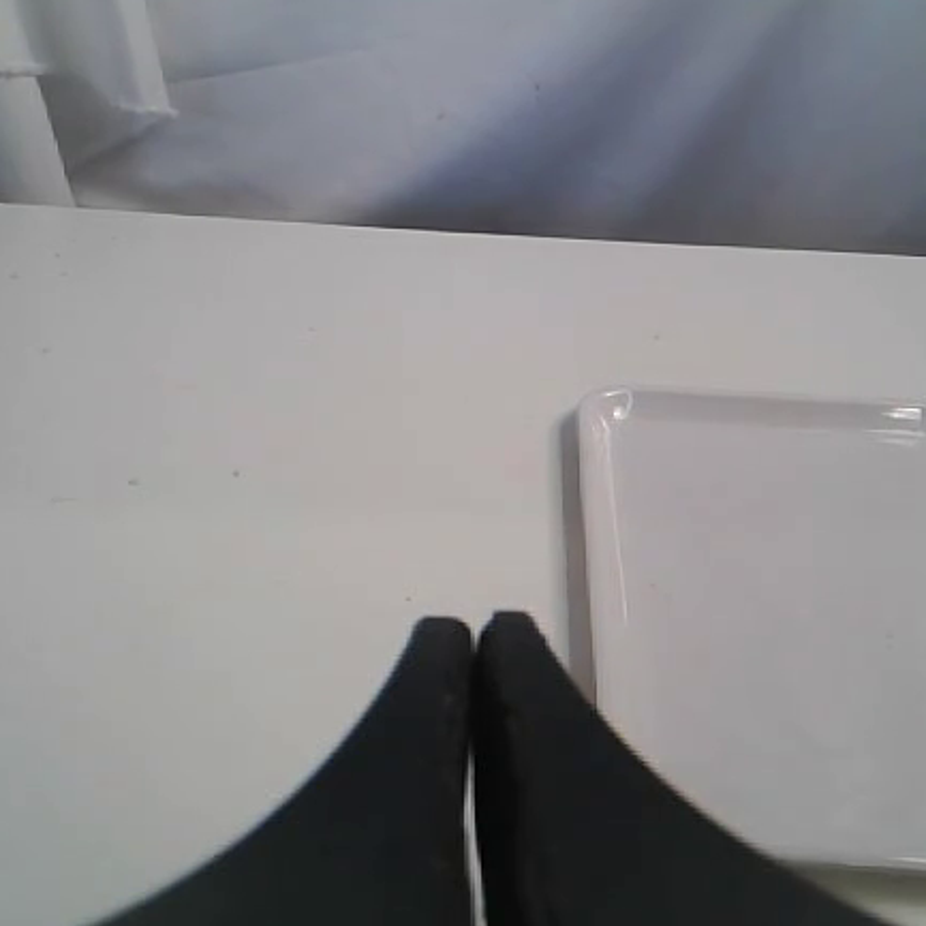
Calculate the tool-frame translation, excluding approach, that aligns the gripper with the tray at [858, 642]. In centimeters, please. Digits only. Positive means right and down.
+14.0, +12.7
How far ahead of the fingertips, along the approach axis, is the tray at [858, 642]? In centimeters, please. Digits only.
23.3
